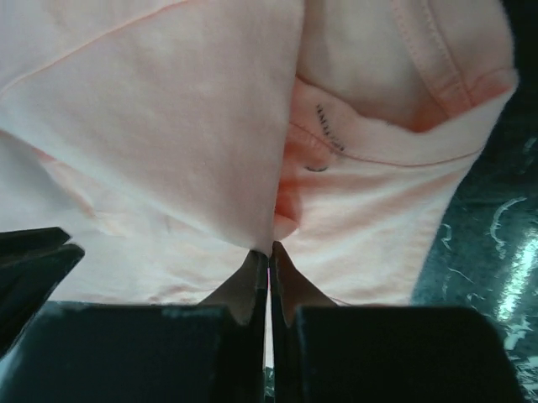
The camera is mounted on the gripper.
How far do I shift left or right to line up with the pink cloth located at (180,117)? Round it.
5 centimeters left
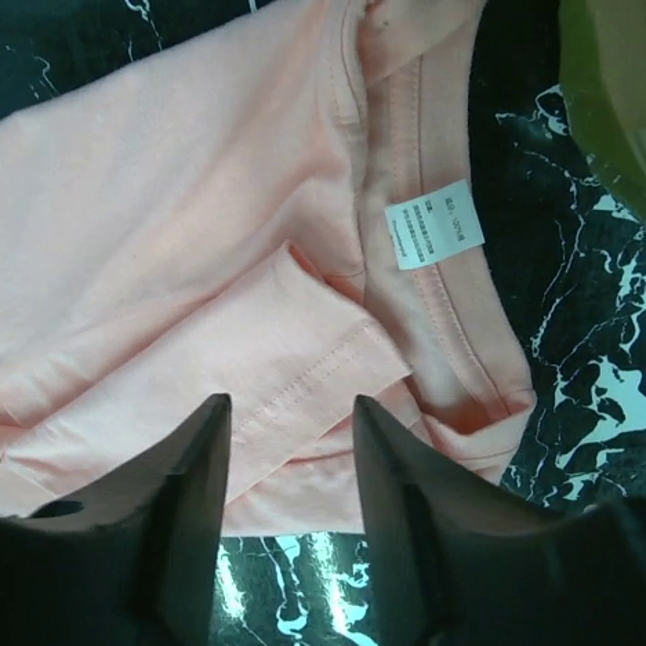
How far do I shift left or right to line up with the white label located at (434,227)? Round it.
5 centimeters right
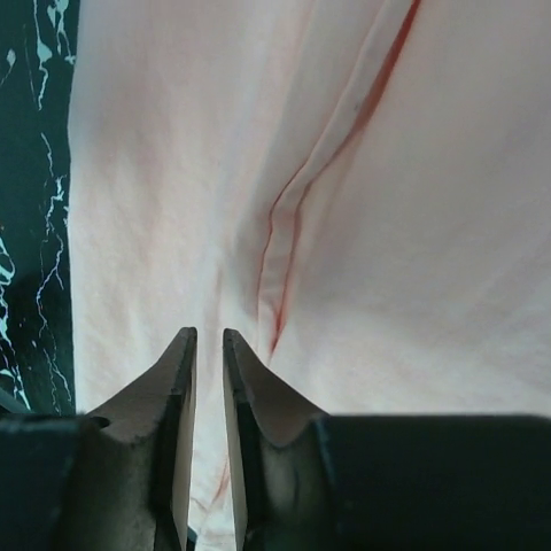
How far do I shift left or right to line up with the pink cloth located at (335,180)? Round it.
4 centimeters right
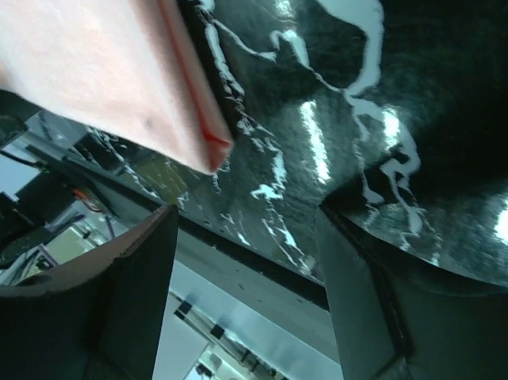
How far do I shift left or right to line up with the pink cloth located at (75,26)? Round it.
7 centimeters left
